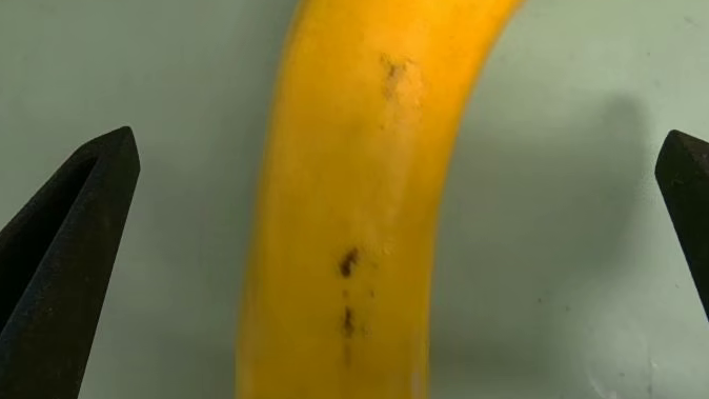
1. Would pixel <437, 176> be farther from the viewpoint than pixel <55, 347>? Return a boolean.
true
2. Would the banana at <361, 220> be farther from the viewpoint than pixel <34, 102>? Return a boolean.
false
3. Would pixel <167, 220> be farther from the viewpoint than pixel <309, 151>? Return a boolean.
true
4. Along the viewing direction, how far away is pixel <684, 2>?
13.5 cm
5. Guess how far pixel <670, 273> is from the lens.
13.8 cm
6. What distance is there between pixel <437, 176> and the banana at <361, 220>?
1.5 cm
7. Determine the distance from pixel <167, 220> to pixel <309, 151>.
5.2 cm
